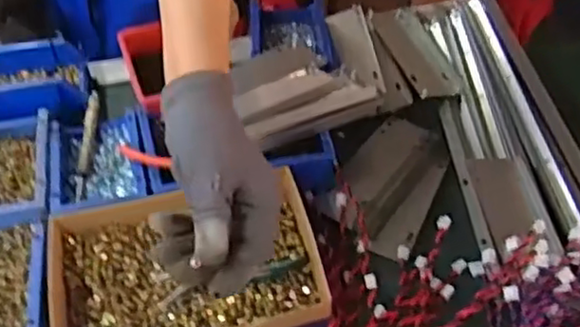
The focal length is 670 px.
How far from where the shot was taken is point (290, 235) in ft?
2.40

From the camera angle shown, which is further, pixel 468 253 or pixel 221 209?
pixel 468 253

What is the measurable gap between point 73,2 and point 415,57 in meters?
0.50

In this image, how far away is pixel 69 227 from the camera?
71.5cm

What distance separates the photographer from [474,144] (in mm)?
814

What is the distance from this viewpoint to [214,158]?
0.45m

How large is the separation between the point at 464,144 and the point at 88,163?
448 mm

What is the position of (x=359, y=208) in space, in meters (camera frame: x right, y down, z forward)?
(0.077, 0.050, 0.749)

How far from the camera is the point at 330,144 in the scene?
2.454 ft

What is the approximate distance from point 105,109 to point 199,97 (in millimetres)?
472

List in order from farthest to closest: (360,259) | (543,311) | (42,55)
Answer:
(42,55)
(360,259)
(543,311)

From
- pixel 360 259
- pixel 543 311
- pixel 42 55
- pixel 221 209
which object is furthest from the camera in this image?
pixel 42 55

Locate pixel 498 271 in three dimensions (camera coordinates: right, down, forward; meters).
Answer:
(0.213, 0.110, 0.693)

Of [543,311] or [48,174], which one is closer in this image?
[543,311]

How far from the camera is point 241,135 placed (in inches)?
18.82

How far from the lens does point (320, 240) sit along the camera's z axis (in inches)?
28.79

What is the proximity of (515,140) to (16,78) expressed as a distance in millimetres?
649

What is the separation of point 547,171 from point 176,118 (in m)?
0.49

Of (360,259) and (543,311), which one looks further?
(360,259)

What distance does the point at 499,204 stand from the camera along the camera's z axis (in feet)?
2.43

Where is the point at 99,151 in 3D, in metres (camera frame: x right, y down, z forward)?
(-0.229, -0.014, 0.797)

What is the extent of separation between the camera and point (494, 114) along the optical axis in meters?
0.84

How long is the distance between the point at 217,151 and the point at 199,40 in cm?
10.3
